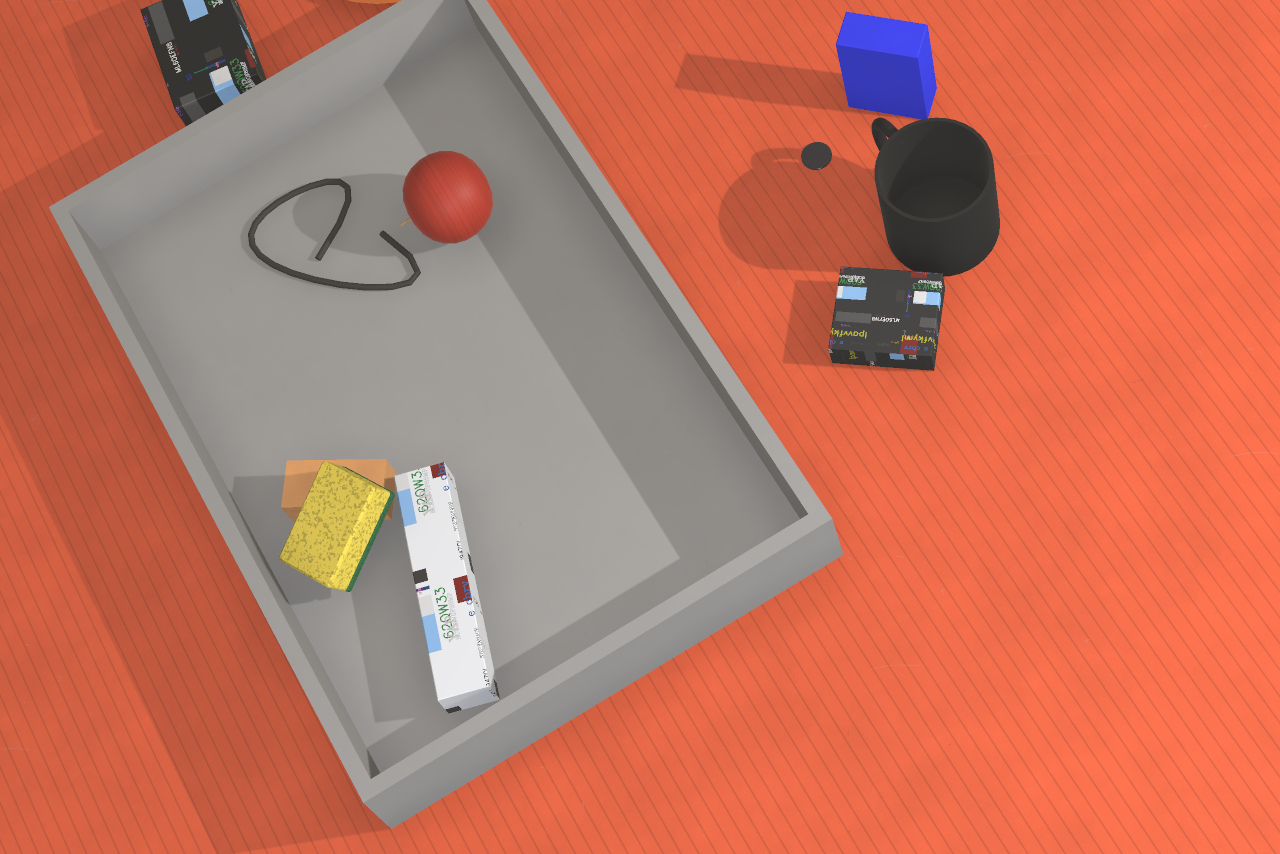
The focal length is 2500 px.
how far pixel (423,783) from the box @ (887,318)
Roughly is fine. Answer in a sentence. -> My estimate is 0.5 m.
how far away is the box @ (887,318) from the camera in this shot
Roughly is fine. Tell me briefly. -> Looks like 1.9 m.
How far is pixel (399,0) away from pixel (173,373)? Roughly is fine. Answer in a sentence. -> They're about 0.4 m apart.
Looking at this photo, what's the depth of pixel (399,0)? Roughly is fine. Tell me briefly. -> 2.2 m, roughly.
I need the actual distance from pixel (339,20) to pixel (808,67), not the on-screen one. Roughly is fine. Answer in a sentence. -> They're about 0.4 m apart.
